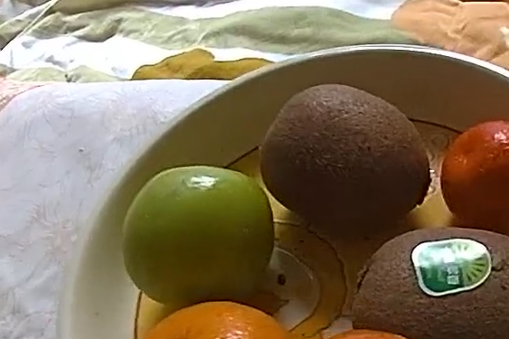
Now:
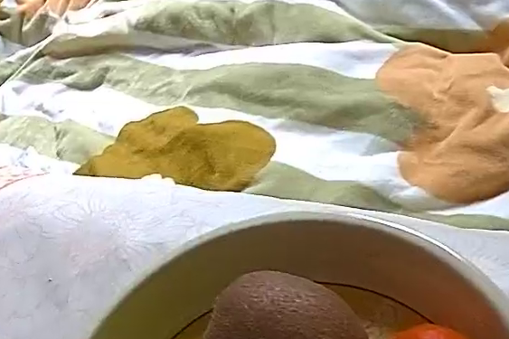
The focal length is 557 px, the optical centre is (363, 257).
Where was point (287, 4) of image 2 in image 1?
out of view
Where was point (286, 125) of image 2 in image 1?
hidden
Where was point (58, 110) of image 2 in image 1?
[69, 60]
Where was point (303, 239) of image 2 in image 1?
[358, 70]
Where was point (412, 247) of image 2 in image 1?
[466, 68]
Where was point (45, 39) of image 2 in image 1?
out of view
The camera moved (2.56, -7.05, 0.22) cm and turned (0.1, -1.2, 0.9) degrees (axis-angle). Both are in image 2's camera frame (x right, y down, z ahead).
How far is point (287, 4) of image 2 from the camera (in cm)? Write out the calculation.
Same point in image 1: out of view, so can't triangulate
Depth ≈ 67.2 cm
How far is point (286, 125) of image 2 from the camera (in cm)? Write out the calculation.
Same point in image 1: hidden, so can't triangulate
Depth ≈ 56.6 cm
